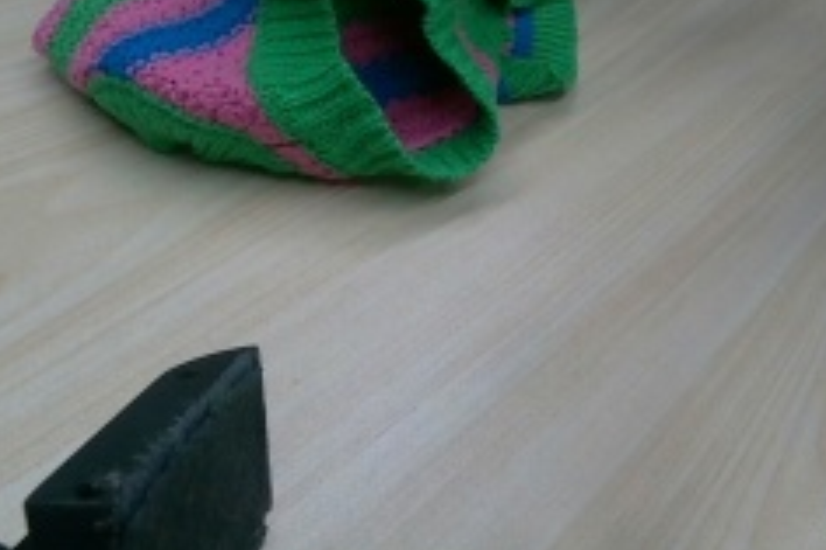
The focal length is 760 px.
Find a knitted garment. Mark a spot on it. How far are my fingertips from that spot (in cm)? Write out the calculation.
Where the fingertips would meet: at (555, 387), depth ≈ 11.2 cm
Knitted garment: at (313, 50), depth ≈ 18.7 cm
Forward = object depth − fingertip depth = 18.7 − 11.2 = 7.5 cm
Right of the fingertips ≈ -5.3 cm
Down from the fingertips ≈ -7.9 cm
Total distance = √(forward² + right² + down²) = √(7.5² + (-5.3)² + (-7.9)²) = 12.1 cm
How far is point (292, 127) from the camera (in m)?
0.186
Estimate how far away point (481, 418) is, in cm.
16.7
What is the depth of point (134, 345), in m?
0.165
